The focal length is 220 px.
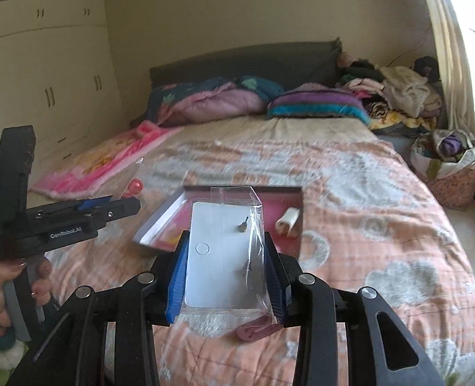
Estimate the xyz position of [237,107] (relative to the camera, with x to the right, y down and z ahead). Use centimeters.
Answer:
(0.3, -58.1, 138.5)

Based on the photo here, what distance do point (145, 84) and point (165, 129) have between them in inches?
60.89

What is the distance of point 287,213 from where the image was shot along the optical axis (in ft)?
1.266

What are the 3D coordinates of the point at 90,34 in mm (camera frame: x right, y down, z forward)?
(-1950, -2123, 1760)

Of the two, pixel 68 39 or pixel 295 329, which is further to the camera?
pixel 68 39

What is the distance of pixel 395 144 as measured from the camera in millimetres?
1271

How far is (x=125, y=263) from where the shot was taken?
14.33 inches

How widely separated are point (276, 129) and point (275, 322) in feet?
3.134

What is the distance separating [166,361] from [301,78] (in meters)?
2.175

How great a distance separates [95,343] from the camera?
0.146 feet

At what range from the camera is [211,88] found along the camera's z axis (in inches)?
56.05

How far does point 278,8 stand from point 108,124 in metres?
2.575

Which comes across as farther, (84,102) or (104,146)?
(84,102)

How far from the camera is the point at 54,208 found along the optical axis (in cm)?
17.1

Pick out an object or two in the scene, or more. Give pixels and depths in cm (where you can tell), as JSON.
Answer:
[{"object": "basket", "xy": [448, 172]}, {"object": "small white roll", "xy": [288, 223], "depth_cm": 34.8}, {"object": "white earring card", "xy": [219, 259], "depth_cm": 10.2}, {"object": "pink strip", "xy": [255, 331], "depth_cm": 23.6}]

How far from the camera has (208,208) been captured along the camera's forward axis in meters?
0.121

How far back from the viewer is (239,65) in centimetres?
191.0

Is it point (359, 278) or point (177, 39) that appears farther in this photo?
point (177, 39)
